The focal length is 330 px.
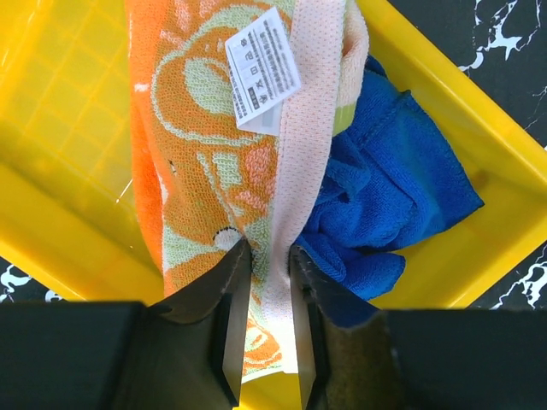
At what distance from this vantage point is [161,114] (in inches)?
5.31

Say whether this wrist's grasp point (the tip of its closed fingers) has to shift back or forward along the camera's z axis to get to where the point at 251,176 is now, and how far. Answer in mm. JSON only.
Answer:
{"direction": "back", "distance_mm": 18}

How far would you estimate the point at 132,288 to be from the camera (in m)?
0.239

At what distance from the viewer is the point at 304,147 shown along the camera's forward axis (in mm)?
123

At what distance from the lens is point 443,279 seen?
21.0 centimetres

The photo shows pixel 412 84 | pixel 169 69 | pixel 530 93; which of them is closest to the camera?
pixel 169 69

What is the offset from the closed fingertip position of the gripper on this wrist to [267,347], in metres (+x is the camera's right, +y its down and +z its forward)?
(-0.002, 0.054, 0.024)

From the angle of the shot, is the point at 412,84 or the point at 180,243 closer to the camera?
the point at 180,243

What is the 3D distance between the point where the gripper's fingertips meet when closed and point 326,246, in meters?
0.053

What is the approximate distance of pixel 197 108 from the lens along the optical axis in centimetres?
13.1

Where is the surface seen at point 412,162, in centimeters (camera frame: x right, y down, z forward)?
(8.2, -2.7, 19.8)

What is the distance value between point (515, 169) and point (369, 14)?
116 millimetres

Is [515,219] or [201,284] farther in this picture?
[515,219]

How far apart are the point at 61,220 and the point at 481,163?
0.297 meters

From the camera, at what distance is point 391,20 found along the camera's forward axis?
0.154 meters

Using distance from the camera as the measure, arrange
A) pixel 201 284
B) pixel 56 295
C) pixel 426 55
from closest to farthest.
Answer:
pixel 201 284 < pixel 426 55 < pixel 56 295

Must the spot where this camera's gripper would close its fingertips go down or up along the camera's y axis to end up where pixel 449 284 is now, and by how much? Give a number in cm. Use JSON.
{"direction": "down", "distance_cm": 2.8}

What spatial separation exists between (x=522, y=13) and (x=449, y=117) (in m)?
0.091

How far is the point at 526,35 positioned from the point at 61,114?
31.5cm

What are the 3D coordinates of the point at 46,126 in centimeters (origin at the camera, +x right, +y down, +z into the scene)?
(-16.5, -5.9, 23.8)

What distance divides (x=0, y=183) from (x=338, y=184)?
23.4 centimetres

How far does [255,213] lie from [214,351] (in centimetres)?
6.8

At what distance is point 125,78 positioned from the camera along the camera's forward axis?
8.87 inches

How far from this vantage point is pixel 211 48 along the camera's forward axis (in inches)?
5.01

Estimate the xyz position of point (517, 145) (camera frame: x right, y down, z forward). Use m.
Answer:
(0.123, -0.032, 0.167)

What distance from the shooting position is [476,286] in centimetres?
19.2
